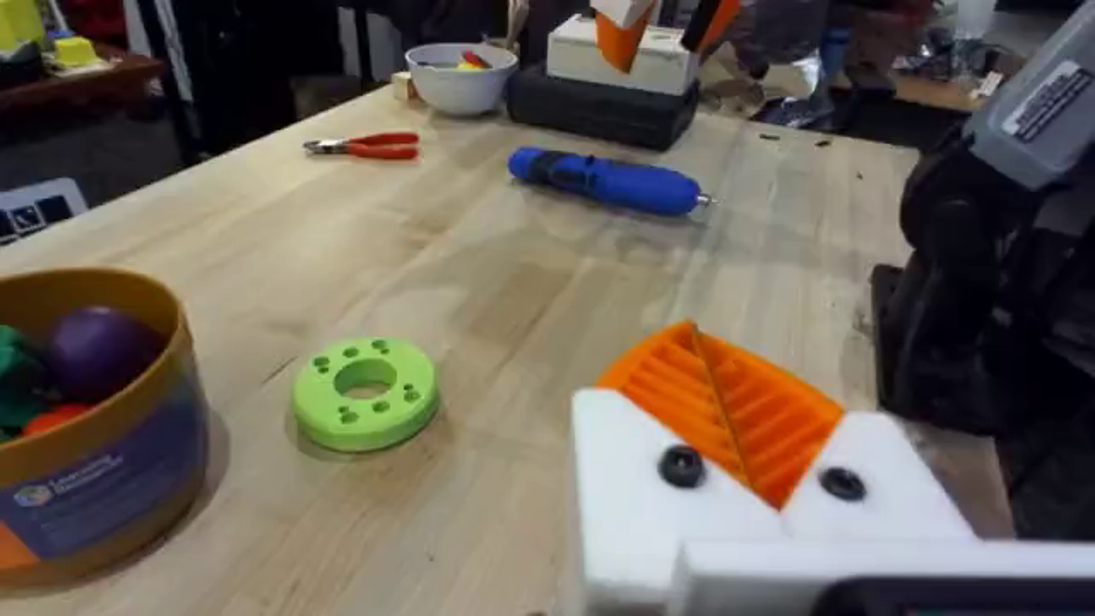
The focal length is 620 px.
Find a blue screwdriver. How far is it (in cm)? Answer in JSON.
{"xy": [647, 189], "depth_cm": 61.9}
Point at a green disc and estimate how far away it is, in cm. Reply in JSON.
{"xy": [351, 421], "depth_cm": 36.5}
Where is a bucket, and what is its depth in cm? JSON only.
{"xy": [105, 476], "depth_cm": 26.6}
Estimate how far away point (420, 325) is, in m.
0.469
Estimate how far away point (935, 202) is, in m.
0.387
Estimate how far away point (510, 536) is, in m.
0.324
